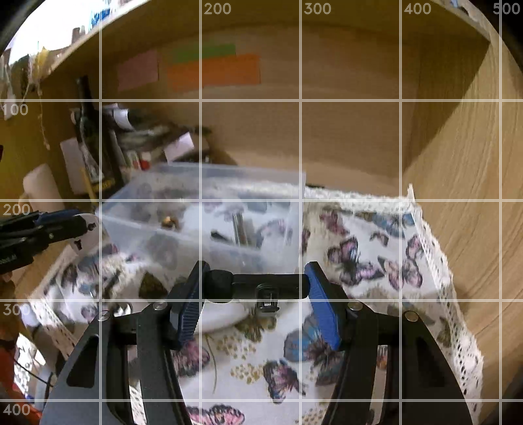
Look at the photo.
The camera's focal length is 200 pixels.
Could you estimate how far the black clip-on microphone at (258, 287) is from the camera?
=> 4.1in
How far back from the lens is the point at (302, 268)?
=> 9.2in
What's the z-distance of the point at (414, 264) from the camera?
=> 8.7in
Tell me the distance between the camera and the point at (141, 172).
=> 14.3in
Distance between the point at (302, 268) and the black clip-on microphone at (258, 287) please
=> 5.6in
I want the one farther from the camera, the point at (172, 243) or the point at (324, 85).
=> The point at (324, 85)
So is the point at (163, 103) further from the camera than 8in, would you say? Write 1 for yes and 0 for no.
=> 1
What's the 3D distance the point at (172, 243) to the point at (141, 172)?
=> 10.3in
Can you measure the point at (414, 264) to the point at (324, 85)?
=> 13.2in
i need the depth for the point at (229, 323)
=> 6.7in
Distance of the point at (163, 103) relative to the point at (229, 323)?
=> 18.3in
